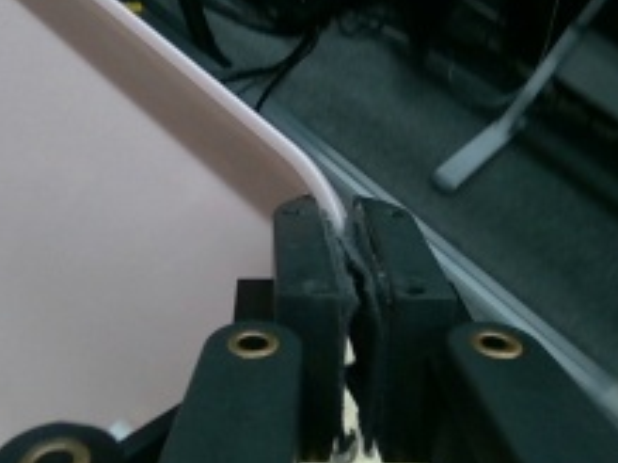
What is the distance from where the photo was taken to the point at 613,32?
65.98 inches

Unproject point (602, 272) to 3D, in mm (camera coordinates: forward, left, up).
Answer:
(1653, -771, -106)

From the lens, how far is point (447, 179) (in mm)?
1626

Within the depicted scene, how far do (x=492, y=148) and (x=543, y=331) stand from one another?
588mm

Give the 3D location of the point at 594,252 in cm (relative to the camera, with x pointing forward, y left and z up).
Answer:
(169.3, -76.8, -5.5)

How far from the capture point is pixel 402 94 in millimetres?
1872

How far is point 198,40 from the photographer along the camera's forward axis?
1.65 metres

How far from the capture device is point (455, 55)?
2.03 m

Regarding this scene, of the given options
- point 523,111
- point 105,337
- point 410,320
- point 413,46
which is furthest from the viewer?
point 413,46

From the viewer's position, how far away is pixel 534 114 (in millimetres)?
2003

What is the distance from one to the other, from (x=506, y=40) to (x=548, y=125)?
1.024ft

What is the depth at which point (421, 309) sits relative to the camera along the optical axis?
8.3 centimetres

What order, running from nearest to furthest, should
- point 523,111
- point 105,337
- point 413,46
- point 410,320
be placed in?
point 410,320 < point 105,337 < point 523,111 < point 413,46

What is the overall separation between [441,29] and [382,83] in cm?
33.9

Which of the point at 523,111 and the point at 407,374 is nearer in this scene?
the point at 407,374

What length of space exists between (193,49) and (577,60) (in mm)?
1066

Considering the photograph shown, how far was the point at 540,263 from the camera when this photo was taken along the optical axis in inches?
62.52

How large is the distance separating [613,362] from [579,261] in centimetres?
30.1

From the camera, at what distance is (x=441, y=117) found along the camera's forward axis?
73.67 inches

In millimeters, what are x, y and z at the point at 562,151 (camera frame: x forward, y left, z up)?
(1979, -807, 258)

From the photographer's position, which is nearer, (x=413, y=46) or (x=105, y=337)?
(x=105, y=337)

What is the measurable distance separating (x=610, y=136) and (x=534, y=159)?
0.33 meters
